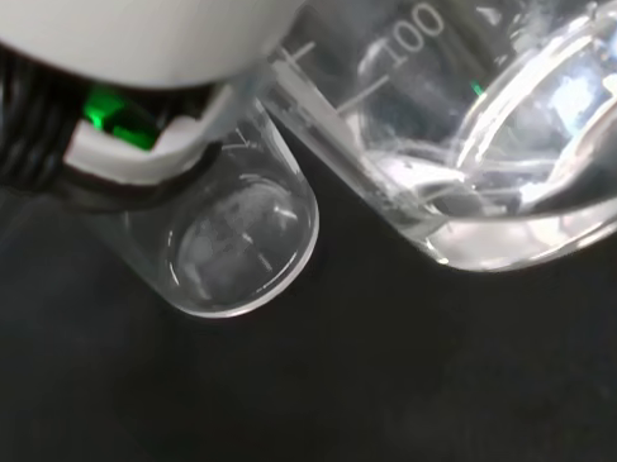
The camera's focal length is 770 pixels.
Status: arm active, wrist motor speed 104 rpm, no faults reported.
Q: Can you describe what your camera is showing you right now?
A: I see two clear, transparent containers over a dark surface, one of them with measurement markings. Part of a white and black device with a green glow fills the upper left corner.
Q: Please report the distance between the lens and the spot at <478, 422>. Measure in metres. Return JSON.
A: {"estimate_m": 0.210}
Q: How far apart are the spot at <474, 452> and the table at pixel <238, 408> in real space, point to point? Measure in metres. Return JSON.
A: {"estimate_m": 0.073}
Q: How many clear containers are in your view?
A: There are two clear containers.
Q: Camera distance of the spot at <292, 258>? Measure in metres. Return JSON.
A: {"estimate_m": 0.264}
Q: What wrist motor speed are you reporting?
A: 104 rpm
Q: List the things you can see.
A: Two clear containers, a white and black device, a dark surface
Q: Quick one: the spot at <572, 456> nearer the lens than the table at pixel <238, 408>? Return JSON.
A: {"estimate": true}
